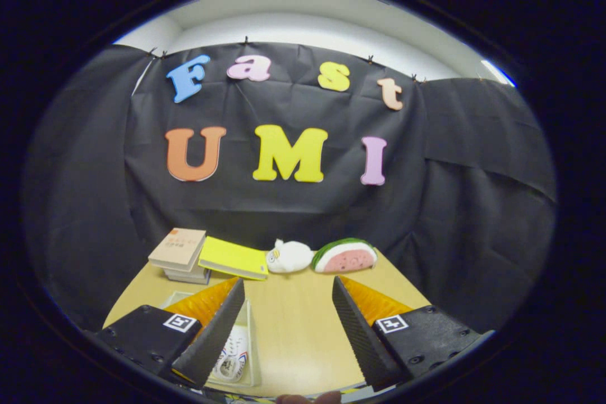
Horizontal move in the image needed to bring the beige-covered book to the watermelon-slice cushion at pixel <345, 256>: right.
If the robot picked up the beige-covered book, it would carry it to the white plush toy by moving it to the right in the frame.
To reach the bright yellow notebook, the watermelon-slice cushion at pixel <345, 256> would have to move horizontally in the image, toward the left.
